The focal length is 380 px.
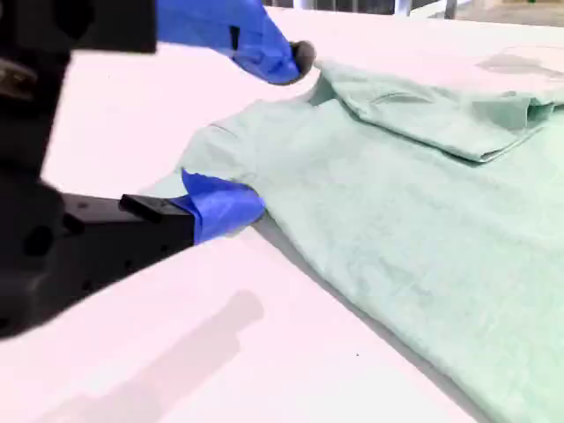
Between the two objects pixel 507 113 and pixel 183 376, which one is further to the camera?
pixel 507 113

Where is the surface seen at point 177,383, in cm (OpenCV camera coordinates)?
(-4.1, 6.5, 12.7)

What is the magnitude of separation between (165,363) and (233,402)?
0.030 m

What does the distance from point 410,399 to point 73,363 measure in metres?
0.114

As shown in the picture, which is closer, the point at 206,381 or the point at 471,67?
the point at 206,381

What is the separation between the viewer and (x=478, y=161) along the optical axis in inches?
7.18

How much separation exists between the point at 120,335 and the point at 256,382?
0.057 metres

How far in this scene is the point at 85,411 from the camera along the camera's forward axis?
12.2 cm

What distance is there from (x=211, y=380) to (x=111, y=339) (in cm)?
4.4

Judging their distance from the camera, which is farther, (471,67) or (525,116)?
(471,67)

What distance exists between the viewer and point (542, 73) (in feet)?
0.844

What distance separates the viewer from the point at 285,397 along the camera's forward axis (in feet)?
0.397

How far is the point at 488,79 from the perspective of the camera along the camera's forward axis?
26.0cm

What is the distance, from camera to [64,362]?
13.7 cm

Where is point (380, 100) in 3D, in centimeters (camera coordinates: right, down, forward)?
(4.7, -6.8, 22.8)

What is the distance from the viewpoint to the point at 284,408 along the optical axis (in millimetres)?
118

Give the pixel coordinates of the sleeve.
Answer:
[220,150]

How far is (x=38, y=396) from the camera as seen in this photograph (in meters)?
0.127
